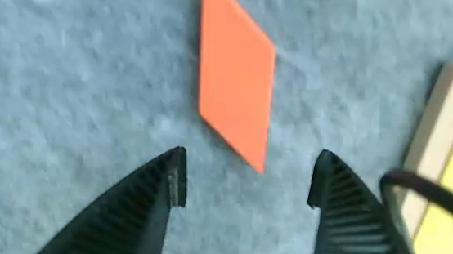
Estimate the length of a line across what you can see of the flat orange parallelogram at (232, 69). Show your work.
Physical size ≈ 2.6 cm
Opposite edges: (199, 69), (274, 71)
Apparent size = √((274 - 199)² + (71 - 69)²) = 75 px
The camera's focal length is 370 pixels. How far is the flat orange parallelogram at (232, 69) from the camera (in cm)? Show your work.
Distance from the camera = focal length · physical size / apparent size = 370 · 2.6 / 75 = 12.8 cm
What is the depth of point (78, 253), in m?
0.080
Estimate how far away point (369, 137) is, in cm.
14.1
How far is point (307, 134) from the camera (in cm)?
14.2
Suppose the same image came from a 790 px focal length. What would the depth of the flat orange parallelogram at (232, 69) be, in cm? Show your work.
Distance from the camera = focal length · physical size / apparent size = 790 · 2.6 / 75 = 27.4 cm
